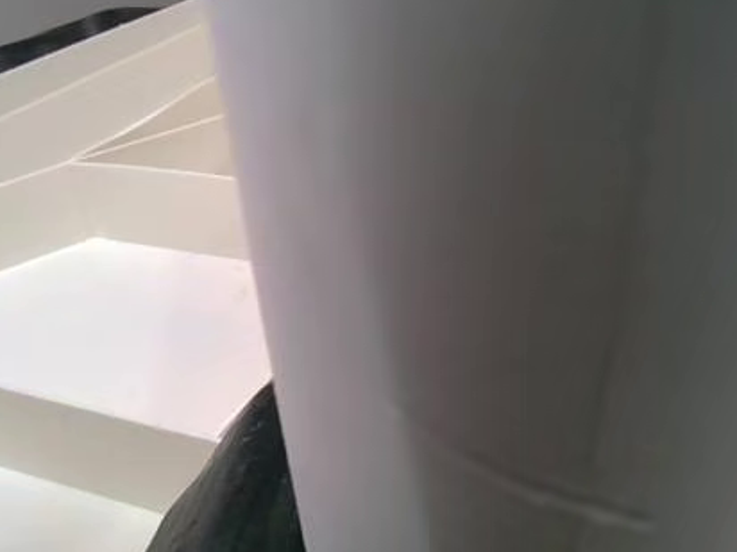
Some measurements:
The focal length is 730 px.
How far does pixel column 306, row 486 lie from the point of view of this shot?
Its depth is about 61 millimetres.
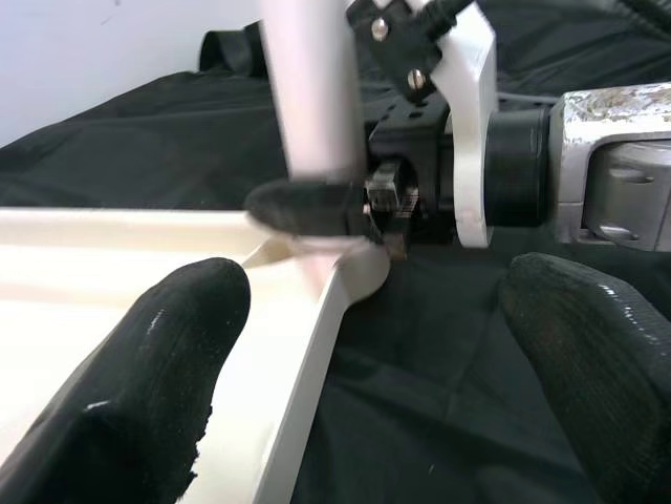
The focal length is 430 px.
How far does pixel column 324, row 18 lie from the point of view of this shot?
Its depth is about 148 millimetres.
